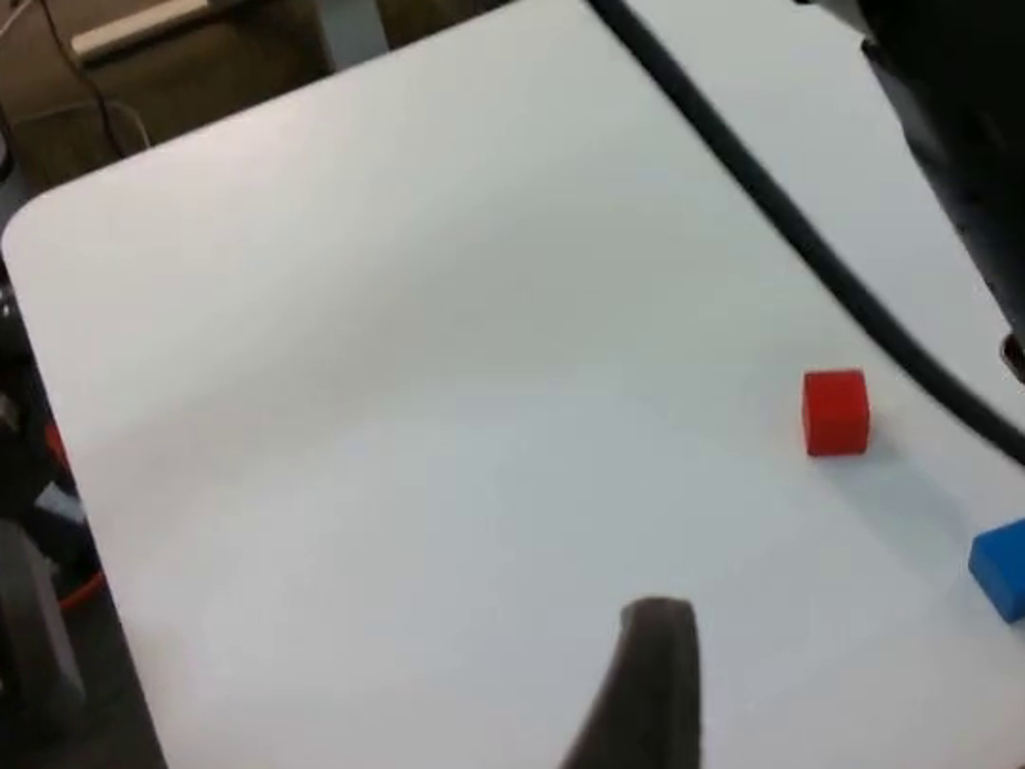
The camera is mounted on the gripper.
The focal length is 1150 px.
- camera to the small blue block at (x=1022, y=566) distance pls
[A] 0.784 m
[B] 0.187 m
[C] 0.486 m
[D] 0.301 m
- C
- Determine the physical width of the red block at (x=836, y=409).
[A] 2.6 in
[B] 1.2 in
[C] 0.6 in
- B
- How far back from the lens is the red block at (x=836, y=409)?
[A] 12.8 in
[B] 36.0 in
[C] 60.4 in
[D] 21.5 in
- D
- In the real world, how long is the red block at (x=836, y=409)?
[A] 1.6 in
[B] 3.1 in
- A
